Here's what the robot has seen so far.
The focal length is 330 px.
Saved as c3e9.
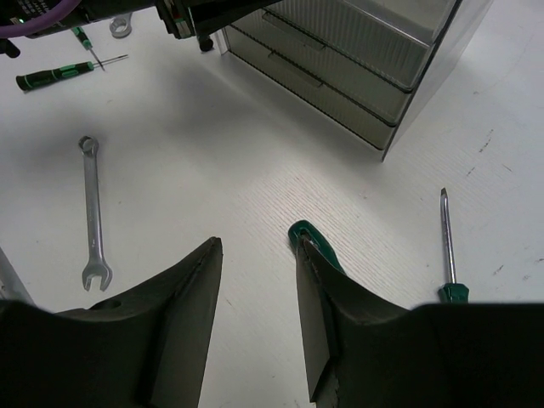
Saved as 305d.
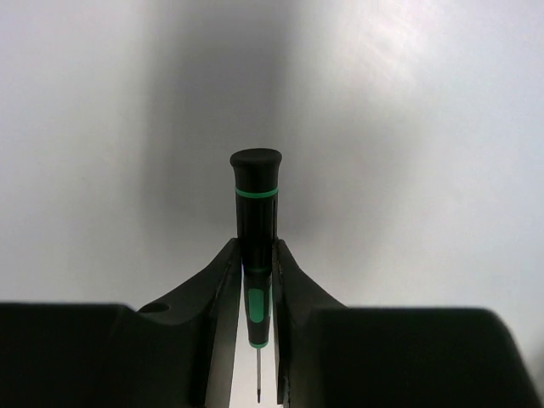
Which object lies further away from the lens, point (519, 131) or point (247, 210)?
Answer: point (519, 131)
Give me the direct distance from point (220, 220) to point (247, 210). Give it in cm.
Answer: 6.5 cm
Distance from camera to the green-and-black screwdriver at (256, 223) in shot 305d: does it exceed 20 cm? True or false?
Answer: false
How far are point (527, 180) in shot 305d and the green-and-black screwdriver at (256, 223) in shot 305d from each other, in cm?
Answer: 13.9 cm
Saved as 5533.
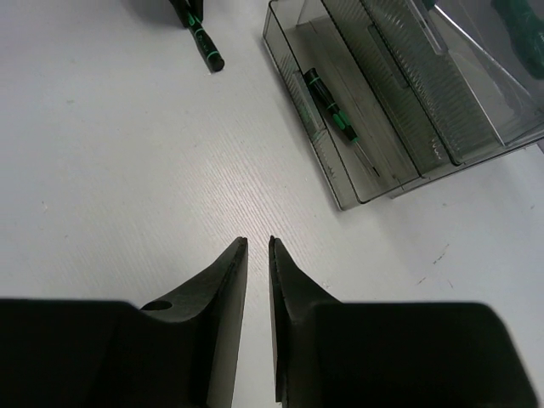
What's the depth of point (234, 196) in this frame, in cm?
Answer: 36.6 cm
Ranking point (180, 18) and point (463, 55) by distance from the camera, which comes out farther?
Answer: point (180, 18)
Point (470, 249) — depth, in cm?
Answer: 40.6 cm
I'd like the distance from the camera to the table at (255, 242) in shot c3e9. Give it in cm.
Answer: 34.9 cm
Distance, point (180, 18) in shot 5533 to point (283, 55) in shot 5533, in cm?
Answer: 13.3 cm
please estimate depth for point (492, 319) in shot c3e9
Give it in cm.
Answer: 3.3 cm
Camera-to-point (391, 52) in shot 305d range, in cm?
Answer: 14.4 cm
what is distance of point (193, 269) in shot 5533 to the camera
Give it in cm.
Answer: 34.4 cm
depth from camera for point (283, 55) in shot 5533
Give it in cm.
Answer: 37.5 cm
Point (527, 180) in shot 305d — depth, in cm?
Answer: 16.4 cm
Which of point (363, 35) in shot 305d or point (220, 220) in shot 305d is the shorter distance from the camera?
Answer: point (363, 35) in shot 305d
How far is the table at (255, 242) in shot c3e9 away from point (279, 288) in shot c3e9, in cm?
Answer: 5.4 cm
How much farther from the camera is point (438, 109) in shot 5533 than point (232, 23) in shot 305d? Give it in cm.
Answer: 14.5 cm
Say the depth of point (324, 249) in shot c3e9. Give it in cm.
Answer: 31.4 cm
